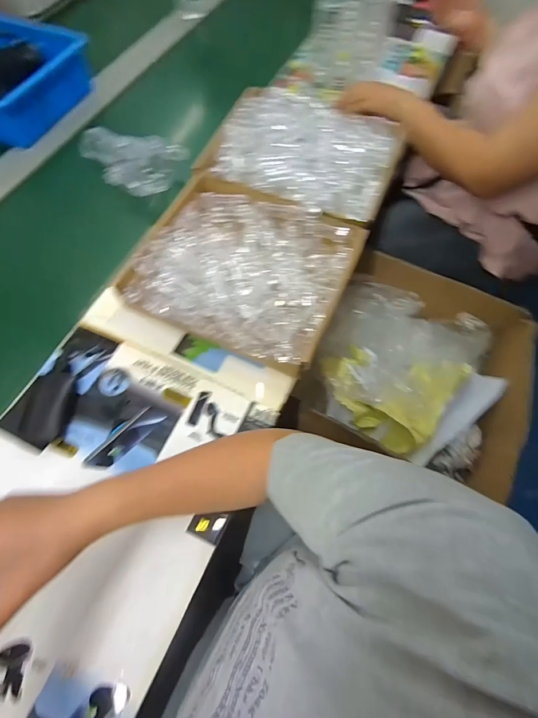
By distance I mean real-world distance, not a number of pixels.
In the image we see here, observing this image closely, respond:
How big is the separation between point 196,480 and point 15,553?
5.85 inches

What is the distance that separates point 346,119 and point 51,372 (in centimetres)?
66.1

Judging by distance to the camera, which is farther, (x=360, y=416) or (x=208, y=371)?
(x=360, y=416)

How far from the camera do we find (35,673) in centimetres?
36.4

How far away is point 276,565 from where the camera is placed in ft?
1.11

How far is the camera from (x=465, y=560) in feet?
0.59

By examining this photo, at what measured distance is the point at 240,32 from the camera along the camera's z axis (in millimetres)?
924

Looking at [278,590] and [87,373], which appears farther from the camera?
[87,373]

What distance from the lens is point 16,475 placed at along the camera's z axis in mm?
439

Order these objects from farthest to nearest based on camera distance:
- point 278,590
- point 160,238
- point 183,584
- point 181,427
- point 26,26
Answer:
point 26,26 > point 160,238 > point 181,427 > point 183,584 > point 278,590

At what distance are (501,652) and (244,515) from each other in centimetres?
43.8

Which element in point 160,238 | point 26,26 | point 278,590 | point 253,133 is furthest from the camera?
point 26,26

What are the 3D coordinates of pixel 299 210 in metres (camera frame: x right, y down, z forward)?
(0.051, -0.245, 0.582)

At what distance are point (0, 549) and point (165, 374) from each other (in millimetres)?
274

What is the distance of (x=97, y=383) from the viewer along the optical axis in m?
0.50

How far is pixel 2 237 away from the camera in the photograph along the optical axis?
0.63 metres

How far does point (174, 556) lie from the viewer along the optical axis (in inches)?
16.39

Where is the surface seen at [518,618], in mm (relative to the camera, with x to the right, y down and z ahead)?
(113, 118, 160)

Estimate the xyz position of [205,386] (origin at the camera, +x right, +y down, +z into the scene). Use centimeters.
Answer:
(-9.1, 3.9, 50.5)

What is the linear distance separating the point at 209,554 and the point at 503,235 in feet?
2.64

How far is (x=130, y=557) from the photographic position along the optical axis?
16.25 inches

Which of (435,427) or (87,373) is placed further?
(435,427)

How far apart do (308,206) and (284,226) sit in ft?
0.17
